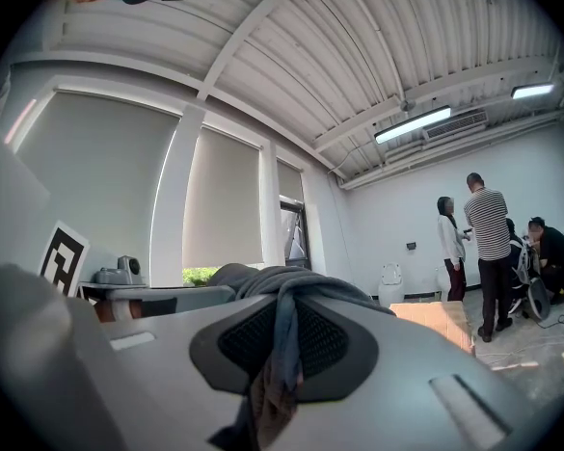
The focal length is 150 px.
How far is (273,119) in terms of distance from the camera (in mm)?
1524

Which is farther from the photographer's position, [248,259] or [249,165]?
[249,165]

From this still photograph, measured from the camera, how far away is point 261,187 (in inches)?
65.75

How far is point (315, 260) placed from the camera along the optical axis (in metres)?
2.046

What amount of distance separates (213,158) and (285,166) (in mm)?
1140

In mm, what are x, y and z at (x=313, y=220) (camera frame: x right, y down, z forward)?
(476, -80, 2144)

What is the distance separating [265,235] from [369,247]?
7.636 ft

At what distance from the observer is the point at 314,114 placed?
162.8 cm

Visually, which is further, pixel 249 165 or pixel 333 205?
pixel 333 205

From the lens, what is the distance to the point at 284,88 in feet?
4.139

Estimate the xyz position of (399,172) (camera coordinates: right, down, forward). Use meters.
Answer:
(2.369, -1.081, 2.333)

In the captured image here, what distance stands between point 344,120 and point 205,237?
2296mm

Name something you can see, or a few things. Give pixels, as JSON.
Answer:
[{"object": "cloth", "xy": [278, 351]}]

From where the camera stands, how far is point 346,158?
250.2 centimetres

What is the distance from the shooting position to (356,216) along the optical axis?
117.23 inches

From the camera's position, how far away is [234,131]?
1470 millimetres

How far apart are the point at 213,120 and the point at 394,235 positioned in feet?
11.199

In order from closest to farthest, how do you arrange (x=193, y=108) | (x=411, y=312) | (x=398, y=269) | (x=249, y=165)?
(x=411, y=312) < (x=193, y=108) < (x=249, y=165) < (x=398, y=269)
